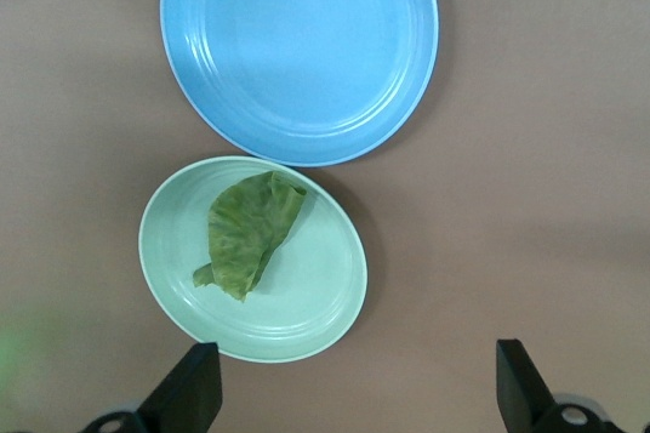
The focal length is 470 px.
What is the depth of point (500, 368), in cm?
14.2
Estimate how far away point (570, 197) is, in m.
0.37
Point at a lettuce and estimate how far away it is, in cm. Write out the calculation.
Position in the image: (247, 229)
Edges: (211, 283), (279, 171)
Size in pixels = √((279 − 211)² + (283 − 171)²) = 131 px
Real size ≈ 11.3 cm
Depth = focal length × real size / size in pixels = 470 × 11.3 / 131 = 40.5 cm
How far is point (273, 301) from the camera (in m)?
0.42
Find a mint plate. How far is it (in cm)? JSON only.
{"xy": [319, 295], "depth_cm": 41.3}
